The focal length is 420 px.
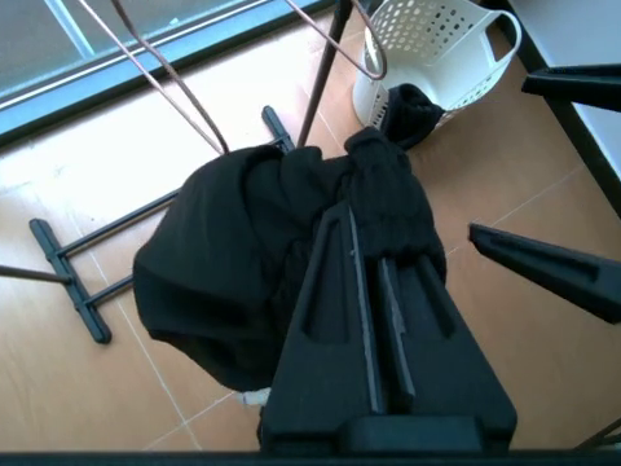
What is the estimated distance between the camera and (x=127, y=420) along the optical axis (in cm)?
119.5

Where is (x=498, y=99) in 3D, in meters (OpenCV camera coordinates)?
(0.702, -0.500, 1.535)

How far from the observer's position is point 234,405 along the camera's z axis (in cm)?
123.4

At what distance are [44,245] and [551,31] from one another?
1.758 meters

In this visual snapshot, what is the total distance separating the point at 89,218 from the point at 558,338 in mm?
1579

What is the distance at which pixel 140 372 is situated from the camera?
1.217 m

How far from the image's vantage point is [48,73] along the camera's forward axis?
48.08 inches

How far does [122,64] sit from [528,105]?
1.416 metres

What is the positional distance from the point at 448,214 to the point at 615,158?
0.672 meters

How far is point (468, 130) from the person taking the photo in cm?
149.6

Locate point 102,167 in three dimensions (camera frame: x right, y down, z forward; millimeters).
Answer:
(-618, -195, 1282)

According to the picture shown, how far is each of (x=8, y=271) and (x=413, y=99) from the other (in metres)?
1.064

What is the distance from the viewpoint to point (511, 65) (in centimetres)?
156.7

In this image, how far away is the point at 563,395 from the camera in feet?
4.624

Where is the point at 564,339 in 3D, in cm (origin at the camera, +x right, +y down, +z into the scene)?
(89.7, 37.8, 143.5)

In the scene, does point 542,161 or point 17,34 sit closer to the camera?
point 17,34

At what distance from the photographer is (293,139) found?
1378mm

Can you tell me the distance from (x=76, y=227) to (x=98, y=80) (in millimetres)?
435

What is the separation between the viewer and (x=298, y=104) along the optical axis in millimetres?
1398

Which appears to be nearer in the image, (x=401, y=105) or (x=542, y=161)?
(x=401, y=105)
